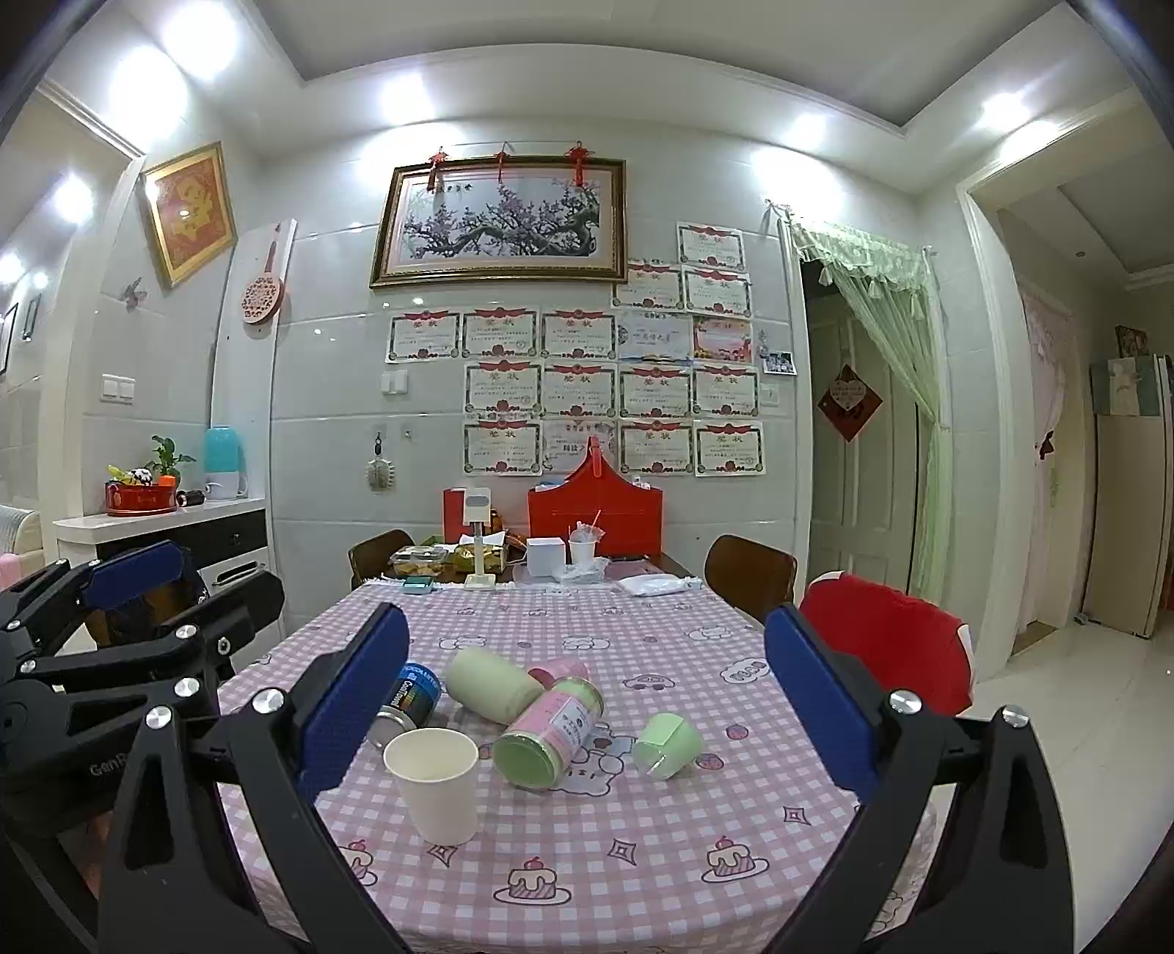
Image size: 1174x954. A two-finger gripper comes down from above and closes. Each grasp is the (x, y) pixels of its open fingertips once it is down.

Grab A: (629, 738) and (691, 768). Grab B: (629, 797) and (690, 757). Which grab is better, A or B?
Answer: A

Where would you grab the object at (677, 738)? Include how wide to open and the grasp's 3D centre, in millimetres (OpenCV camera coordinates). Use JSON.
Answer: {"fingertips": [[623, 746], [711, 750]], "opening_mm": 87, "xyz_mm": [80, 261, 378]}

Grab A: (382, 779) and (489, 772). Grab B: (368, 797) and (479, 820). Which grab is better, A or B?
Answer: A

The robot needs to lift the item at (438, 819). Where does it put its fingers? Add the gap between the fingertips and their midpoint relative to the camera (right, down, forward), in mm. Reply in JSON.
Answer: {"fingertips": [[381, 784], [490, 773]], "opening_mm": 90, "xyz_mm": [-117, 237, 285]}

